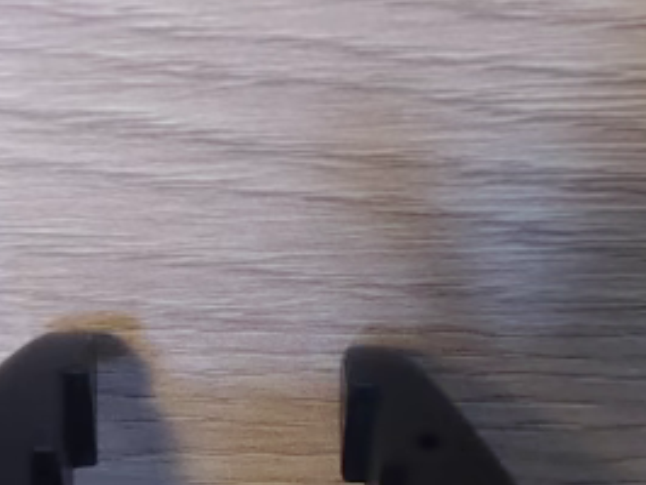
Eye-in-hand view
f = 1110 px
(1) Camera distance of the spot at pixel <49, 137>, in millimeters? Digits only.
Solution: 119
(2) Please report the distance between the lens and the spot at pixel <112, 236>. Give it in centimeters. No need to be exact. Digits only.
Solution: 12
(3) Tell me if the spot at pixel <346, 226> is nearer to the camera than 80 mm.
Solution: no
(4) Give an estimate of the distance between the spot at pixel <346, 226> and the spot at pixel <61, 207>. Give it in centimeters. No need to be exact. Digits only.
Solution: 3
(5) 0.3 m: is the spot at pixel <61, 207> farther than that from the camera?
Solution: no
